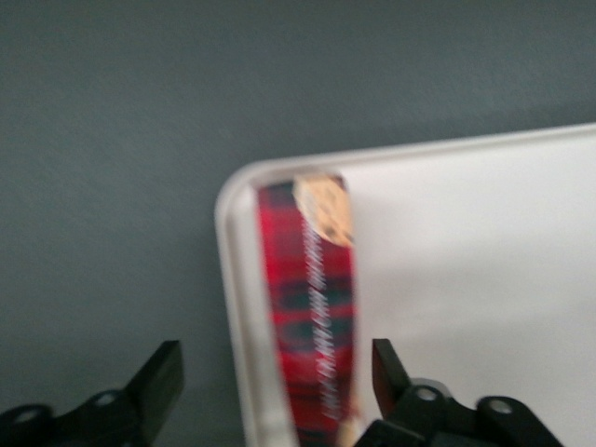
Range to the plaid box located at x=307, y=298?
From where the picture was taken, the plaid box located at x=307, y=298 is about 5.8in away.

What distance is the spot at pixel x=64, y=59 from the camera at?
Relative to the camera, the spot at pixel x=64, y=59 sits at a depth of 8.3in.

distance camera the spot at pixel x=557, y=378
The depth of the spot at pixel x=557, y=378 is 9.7in.

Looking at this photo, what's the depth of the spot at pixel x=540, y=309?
From the lens, the spot at pixel x=540, y=309 is about 9.6in away.

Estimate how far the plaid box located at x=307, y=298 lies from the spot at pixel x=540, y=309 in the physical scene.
As the crow flies, the spot at pixel x=540, y=309 to the plaid box located at x=307, y=298 is 7.4in.

